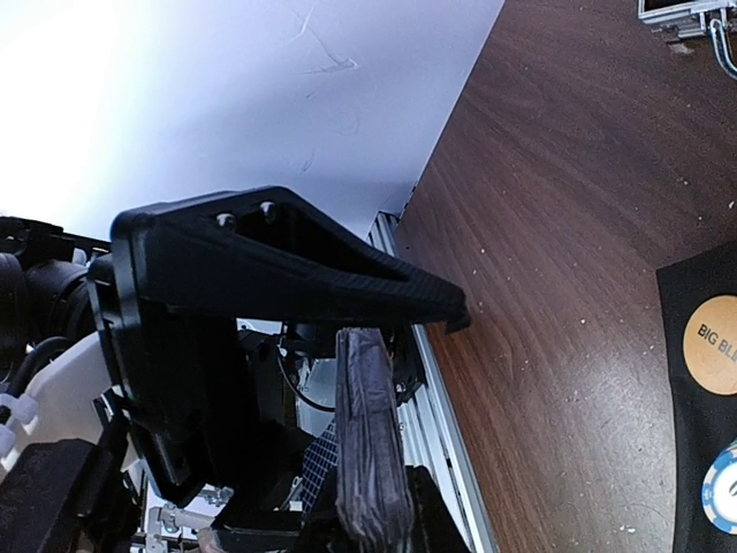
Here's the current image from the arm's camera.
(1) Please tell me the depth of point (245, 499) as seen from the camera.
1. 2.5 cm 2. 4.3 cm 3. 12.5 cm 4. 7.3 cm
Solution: 3.
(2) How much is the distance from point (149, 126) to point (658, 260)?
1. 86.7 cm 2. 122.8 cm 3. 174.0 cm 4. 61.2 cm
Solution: 4.
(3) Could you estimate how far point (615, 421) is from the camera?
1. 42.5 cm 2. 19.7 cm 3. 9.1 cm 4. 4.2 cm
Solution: 2.
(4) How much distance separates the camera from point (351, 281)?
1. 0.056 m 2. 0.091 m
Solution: 2.
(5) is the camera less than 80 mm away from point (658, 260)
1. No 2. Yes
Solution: 1.
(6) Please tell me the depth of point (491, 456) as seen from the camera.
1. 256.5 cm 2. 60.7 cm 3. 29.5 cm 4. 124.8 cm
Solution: 3.
